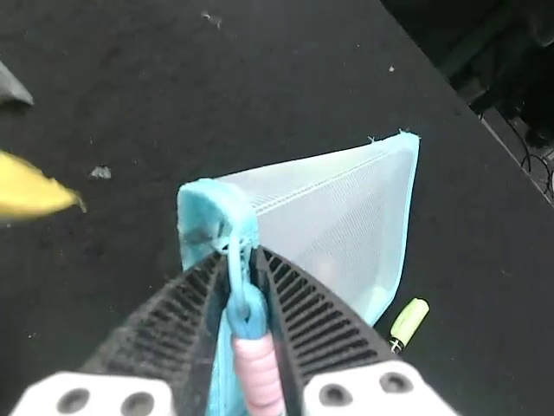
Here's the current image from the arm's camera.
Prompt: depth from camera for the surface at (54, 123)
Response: Measured from the camera, the surface at (54, 123) is 11.2 inches away.

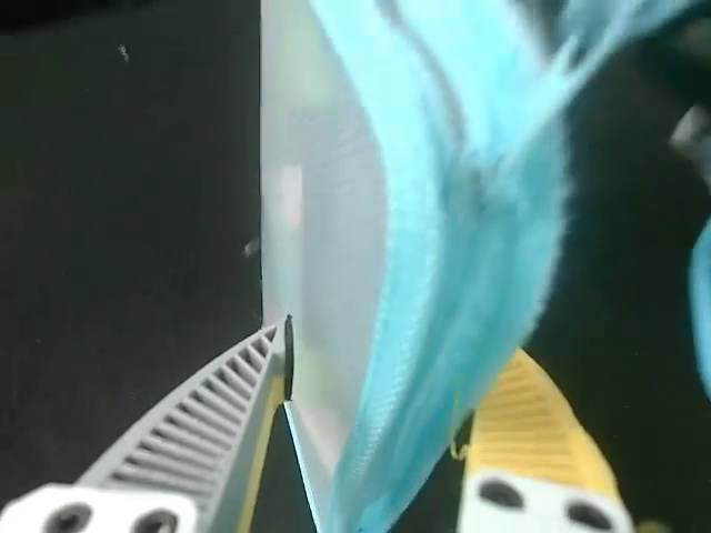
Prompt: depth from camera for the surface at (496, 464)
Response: Measured from the camera, the surface at (496, 464) is 3.3 inches away.

